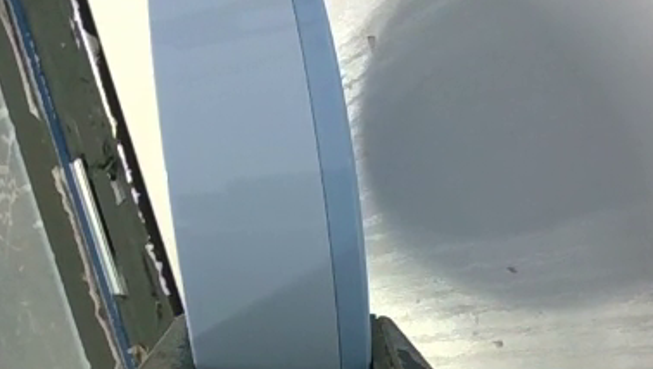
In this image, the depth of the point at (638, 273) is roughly 6.2 in.
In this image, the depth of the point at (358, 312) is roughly 4.4 in.
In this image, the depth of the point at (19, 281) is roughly 18.4 in.
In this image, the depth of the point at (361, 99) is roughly 8.2 in.
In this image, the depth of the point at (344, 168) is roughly 4.3 in.
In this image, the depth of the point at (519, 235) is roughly 7.0 in.
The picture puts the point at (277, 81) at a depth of 4.4 in.
